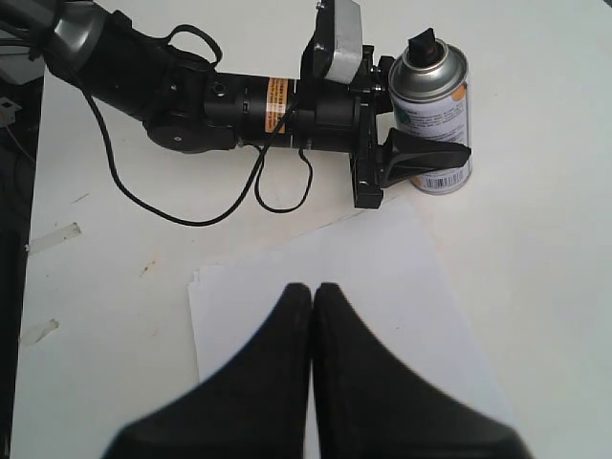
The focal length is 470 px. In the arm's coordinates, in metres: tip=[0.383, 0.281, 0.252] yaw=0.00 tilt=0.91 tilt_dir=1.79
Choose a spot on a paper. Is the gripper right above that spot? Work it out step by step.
Paper: pixel (377, 253)
Where the gripper would land: (399, 435)
Error right in the picture ≈ -0.006 m
Error up in the picture ≈ 0.147 m
Picture right, in the arm's axes = (cos(yaw), sin(yaw)) = (cos(0.00), sin(0.00)) = (1.000, 0.000)
Picture up, in the arm's axes = (-sin(yaw), cos(yaw)) = (0.000, 1.000)
Move = error right * picture right + error up * picture up = -0.006 * (1.000, 0.000) + 0.147 * (0.000, 1.000) = (-0.006, 0.147) m
Target = tip + move = (0.383, 0.281) + (-0.006, 0.147) = (0.377, 0.428) m
Distance to move = sqrt((-0.006)^2 + 0.147^2) = 0.147 m
Lined up (within 0.02 m)? 0.147 >= 0.02, so no
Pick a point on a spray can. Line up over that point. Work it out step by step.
Spray can: pixel (427, 76)
Where the gripper would land: (399, 435)
Error right in the picture ≈ 0.051 m
Error up in the picture ≈ 0.217 m
Picture right, in the arm's axes = (cos(yaw), sin(yaw)) = (cos(0.00), sin(0.00)) = (1.000, 0.000)
Picture up, in the arm's axes = (-sin(yaw), cos(yaw)) = (0.000, 1.000)
Move = error right * picture right + error up * picture up = 0.051 * (1.000, 0.000) + 0.217 * (0.000, 1.000) = (0.051, 0.217) m
Target = tip + move = (0.383, 0.281) + (0.051, 0.217) = (0.434, 0.498) m
Distance to move = sqrt(0.051^2 + 0.217^2) = 0.223 m
Already lined up (within 0.02 m)? 0.223 >= 0.02, so no
